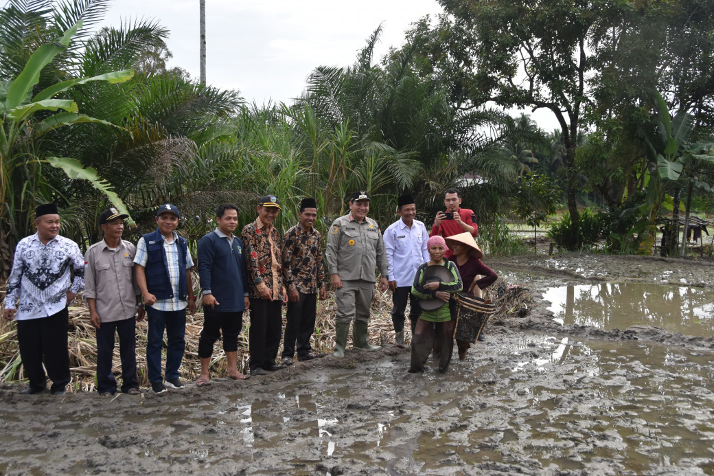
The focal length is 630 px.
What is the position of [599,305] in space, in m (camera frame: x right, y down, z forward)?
(4.05, 1.13, 10.67)

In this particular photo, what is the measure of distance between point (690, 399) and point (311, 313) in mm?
3591

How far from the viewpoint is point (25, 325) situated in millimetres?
5266

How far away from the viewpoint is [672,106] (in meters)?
18.0

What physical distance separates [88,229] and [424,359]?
421 centimetres

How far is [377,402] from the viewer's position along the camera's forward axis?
5.27 meters

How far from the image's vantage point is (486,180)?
15401 millimetres

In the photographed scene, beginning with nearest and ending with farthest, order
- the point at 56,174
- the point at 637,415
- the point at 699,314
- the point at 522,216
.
the point at 637,415, the point at 56,174, the point at 699,314, the point at 522,216

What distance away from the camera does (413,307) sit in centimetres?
717

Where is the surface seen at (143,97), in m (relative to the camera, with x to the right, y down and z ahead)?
(-2.70, -1.77, 7.95)

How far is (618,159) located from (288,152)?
1224 cm

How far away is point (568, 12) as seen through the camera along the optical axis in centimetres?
1623

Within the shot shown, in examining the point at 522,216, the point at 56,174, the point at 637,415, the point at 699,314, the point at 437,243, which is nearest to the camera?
the point at 637,415

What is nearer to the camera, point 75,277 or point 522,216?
point 75,277

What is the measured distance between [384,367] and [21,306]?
11.1 ft

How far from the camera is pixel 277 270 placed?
6235 mm

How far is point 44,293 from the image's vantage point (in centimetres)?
525

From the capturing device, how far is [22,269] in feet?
17.3

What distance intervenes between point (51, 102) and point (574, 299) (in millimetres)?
8884

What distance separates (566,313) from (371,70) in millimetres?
7525

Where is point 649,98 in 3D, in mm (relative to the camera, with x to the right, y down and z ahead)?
(7796, -3721, 17009)

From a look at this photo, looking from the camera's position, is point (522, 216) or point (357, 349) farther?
point (522, 216)

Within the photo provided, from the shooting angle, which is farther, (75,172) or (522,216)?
(522,216)
